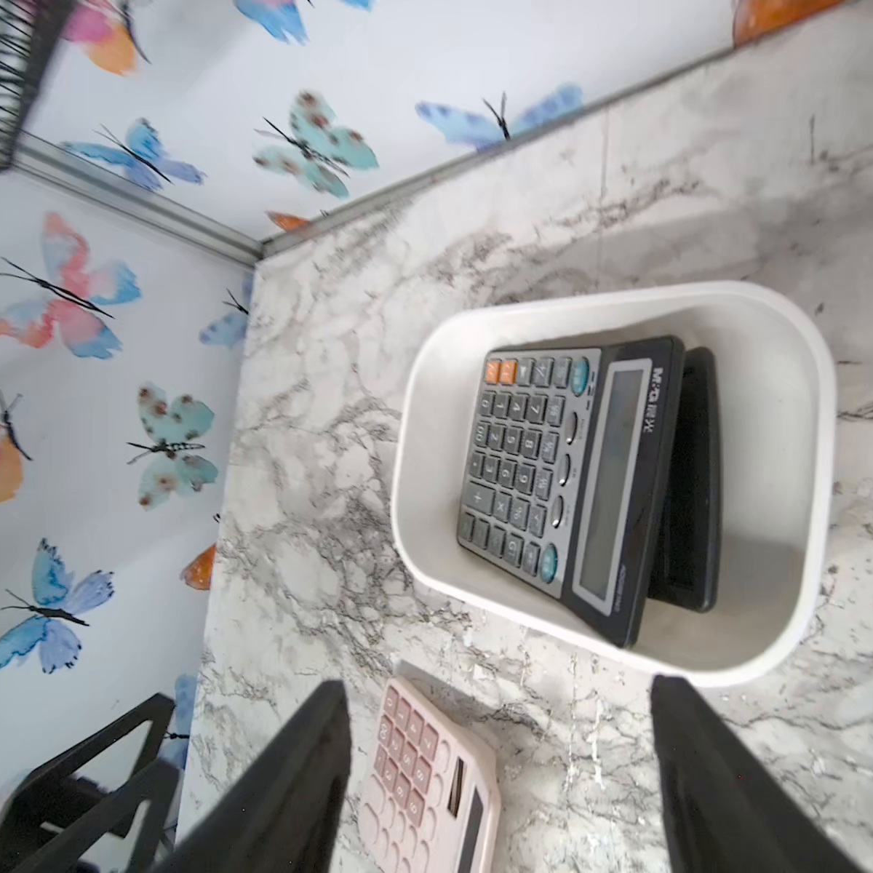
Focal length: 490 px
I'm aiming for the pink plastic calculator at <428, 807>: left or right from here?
left
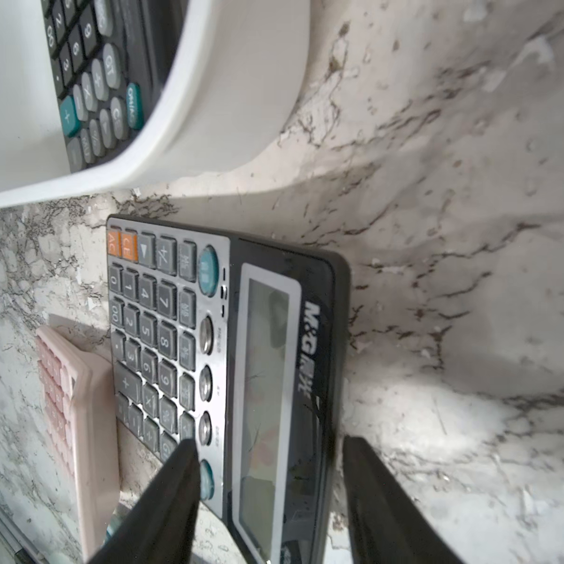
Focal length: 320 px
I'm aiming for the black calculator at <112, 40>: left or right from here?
left
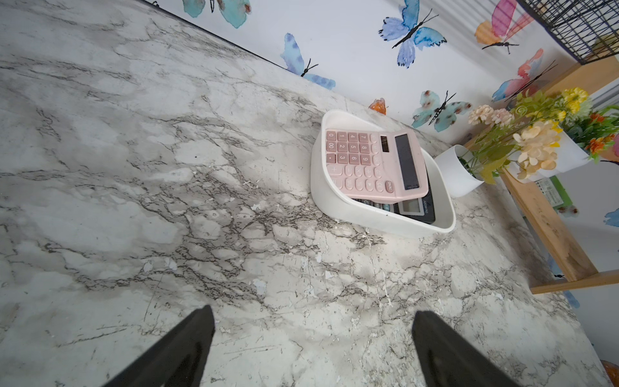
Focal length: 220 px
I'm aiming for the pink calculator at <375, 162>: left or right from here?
right
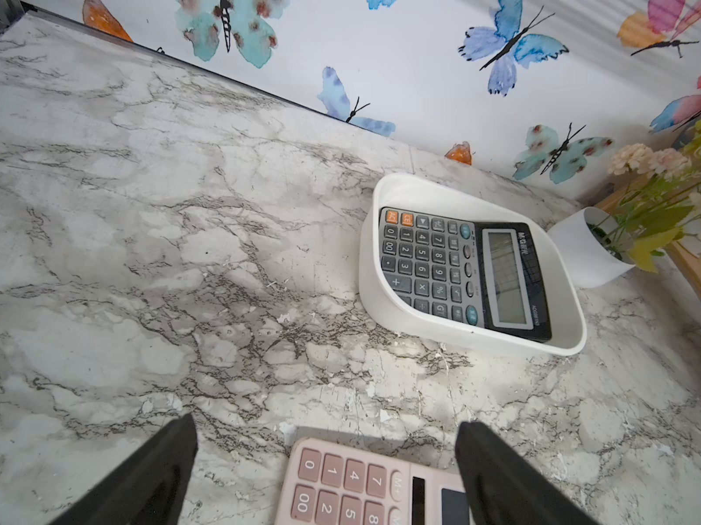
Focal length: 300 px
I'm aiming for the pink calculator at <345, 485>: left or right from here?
right
